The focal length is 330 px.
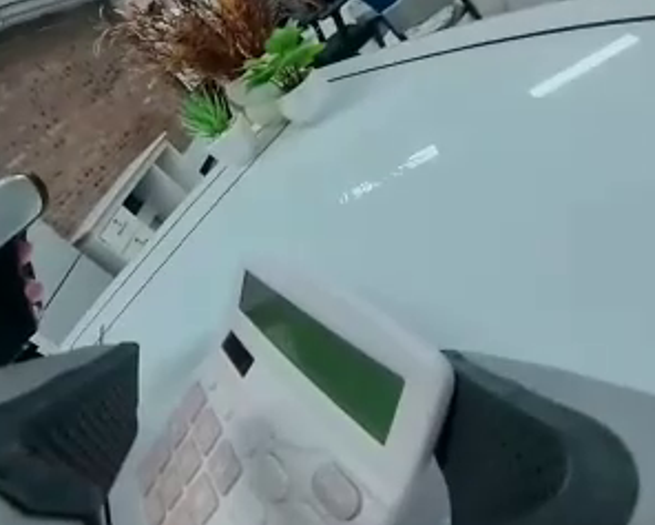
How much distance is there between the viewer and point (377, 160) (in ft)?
0.73

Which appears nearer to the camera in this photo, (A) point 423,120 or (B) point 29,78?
(A) point 423,120

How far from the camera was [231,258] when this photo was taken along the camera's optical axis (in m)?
0.27

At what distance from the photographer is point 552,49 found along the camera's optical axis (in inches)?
6.71

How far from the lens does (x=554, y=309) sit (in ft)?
0.36

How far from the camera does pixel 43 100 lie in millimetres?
1993

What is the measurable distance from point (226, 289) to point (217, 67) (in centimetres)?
26.5

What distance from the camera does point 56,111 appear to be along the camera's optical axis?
209.7 cm

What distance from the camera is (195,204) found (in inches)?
16.16

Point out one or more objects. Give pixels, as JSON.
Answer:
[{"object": "calculator", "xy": [282, 468]}]

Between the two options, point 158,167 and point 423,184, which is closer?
point 423,184

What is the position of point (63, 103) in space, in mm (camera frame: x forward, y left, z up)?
(2167, 2333, 1321)

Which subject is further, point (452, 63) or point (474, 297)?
point (452, 63)

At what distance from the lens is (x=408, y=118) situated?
229 millimetres

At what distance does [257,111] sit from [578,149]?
349mm

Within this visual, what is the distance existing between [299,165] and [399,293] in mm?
183

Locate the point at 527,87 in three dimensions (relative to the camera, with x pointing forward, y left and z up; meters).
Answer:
(0.168, -0.123, 0.098)

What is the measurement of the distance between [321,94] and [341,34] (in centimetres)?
180.8
